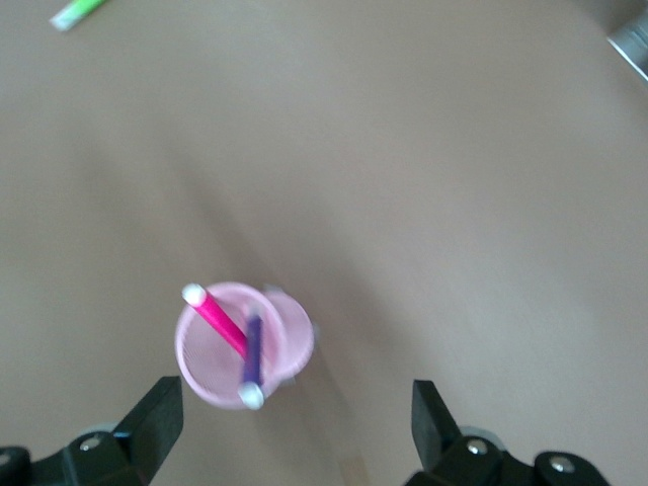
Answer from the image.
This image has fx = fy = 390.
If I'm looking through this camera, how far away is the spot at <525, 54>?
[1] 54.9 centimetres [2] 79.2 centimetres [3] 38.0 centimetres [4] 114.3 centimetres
[3] 38.0 centimetres
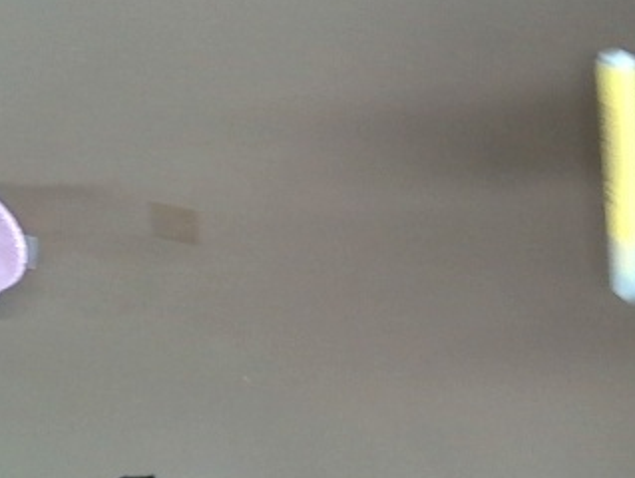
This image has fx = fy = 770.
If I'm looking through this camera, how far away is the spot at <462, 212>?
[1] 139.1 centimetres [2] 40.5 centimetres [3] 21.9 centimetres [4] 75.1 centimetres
[2] 40.5 centimetres
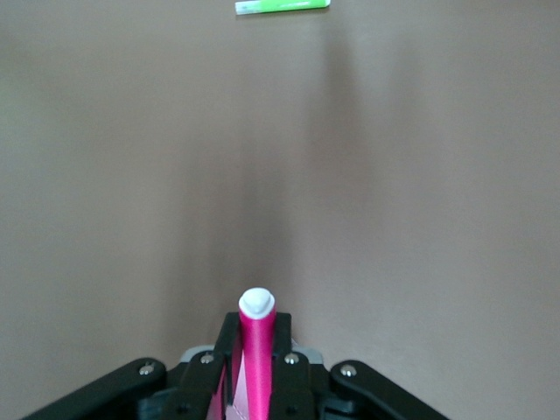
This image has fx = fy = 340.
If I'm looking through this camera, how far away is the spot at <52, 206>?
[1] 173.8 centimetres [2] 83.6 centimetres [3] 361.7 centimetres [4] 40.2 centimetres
[4] 40.2 centimetres
